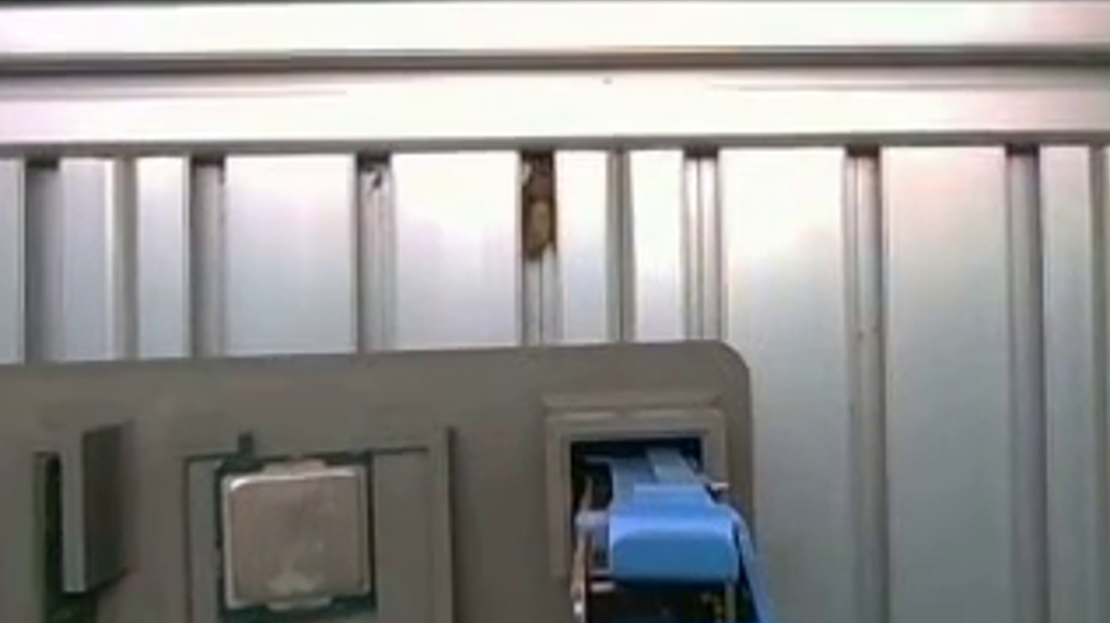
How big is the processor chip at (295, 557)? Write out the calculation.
Real size ≈ 3.4 cm
Endpoints: (295, 463), (295, 614)
Apparent size = 614 − 463 = 151 px
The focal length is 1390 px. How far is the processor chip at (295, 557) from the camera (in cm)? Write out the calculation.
Distance = focal length × real size ÷ apparent size = 1390 × 3.4 ÷ 151 = 31.3 cm
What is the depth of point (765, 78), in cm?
34.4
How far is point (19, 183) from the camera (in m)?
0.33
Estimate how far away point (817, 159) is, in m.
0.34
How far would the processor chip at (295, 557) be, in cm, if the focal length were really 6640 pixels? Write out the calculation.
Distance = focal length × real size ÷ apparent size = 6640 × 3.4 ÷ 151 = 149.5 cm
